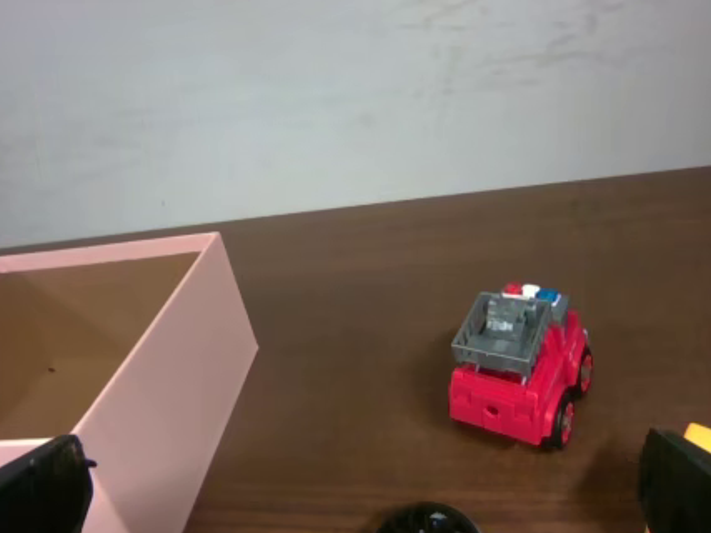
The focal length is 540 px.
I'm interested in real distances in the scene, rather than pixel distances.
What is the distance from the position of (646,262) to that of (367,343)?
0.769 ft

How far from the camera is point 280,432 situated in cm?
34.0

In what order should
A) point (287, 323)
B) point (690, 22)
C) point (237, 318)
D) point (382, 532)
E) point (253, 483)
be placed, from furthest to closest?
point (690, 22)
point (287, 323)
point (237, 318)
point (253, 483)
point (382, 532)

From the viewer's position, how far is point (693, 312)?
1.217 feet

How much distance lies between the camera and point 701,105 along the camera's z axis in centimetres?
53.2

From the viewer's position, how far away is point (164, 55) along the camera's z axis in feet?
1.879

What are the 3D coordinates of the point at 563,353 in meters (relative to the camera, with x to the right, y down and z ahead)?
(0.107, 0.045, 0.279)

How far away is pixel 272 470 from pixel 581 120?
454mm

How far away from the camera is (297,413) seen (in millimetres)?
352

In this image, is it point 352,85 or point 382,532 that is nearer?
point 382,532

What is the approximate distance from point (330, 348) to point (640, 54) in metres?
0.407

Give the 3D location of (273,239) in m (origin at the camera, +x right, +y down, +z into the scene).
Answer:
(-0.090, -0.030, 0.593)

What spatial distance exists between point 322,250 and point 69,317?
237 mm

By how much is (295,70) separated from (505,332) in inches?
15.88

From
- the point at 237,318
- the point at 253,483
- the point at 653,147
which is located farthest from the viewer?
the point at 653,147

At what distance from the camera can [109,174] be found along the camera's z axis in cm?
65.3

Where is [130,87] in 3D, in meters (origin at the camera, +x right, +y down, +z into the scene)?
(-0.251, -0.199, 0.596)

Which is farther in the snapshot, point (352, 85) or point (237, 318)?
point (352, 85)

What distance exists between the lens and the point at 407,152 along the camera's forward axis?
59.3cm

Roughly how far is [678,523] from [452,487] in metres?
0.216

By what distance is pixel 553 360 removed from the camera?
0.272 meters

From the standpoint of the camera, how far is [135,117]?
61.2 cm

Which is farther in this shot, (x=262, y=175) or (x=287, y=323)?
(x=262, y=175)
